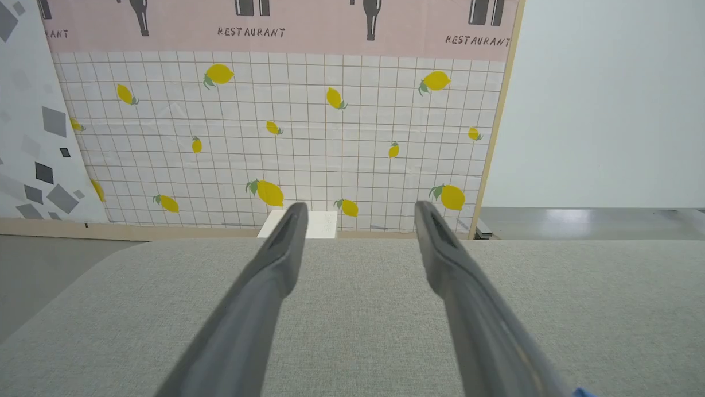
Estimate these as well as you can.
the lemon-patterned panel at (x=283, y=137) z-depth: 82.6 cm
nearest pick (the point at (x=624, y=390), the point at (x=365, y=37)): the point at (x=624, y=390)
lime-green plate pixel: not found
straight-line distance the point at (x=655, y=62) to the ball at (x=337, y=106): ball not visible
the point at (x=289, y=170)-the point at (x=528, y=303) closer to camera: the point at (x=528, y=303)
